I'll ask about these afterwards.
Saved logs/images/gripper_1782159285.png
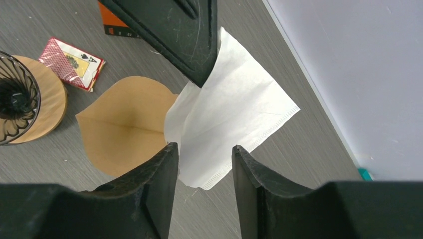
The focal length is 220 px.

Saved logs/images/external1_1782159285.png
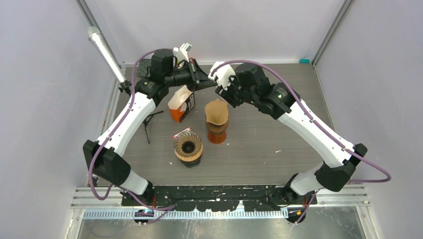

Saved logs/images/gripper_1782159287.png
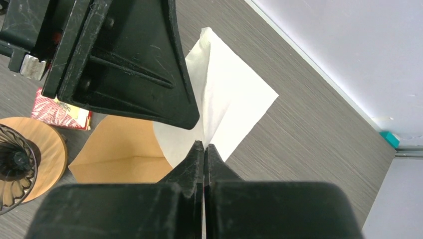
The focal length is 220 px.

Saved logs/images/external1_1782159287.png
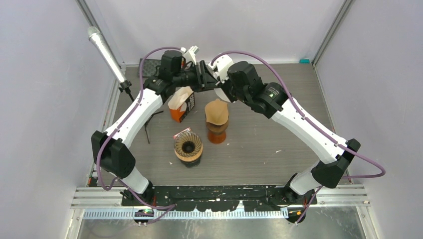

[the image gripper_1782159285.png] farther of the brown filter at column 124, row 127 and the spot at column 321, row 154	The spot at column 321, row 154.
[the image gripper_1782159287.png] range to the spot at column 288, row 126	21.3 in.
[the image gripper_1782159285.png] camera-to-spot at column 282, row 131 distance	22.3 in.
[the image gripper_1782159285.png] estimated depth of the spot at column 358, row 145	25.4 in.
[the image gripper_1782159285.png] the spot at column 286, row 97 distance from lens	6.7 in.
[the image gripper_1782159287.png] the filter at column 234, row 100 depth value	6.1 in.
